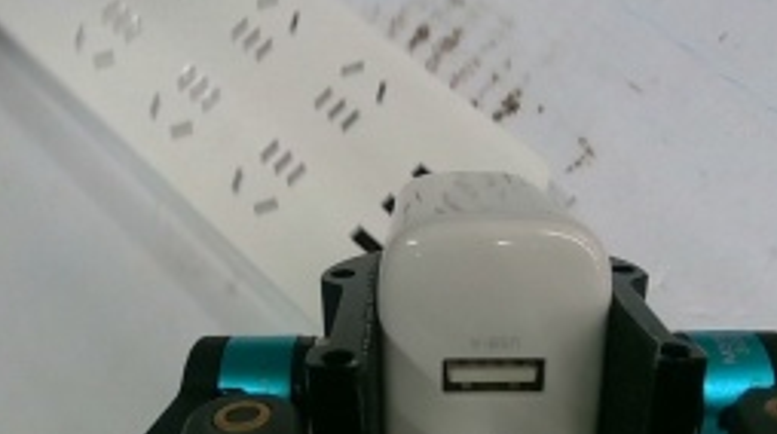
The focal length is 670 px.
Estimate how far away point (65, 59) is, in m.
0.232
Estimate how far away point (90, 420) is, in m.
0.230
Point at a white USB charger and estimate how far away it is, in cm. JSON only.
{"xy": [497, 386], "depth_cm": 9.5}
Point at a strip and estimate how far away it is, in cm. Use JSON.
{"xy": [224, 80], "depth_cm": 22.5}
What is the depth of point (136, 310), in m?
0.238
